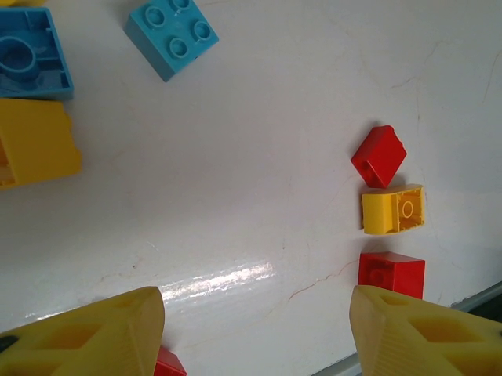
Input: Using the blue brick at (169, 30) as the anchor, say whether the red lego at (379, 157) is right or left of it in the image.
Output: right
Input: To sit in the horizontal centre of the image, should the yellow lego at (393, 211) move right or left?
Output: left
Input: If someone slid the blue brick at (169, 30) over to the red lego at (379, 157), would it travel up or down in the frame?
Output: down
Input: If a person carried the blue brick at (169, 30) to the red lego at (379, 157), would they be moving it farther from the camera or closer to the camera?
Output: farther
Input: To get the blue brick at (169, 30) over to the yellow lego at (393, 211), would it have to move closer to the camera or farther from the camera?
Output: farther
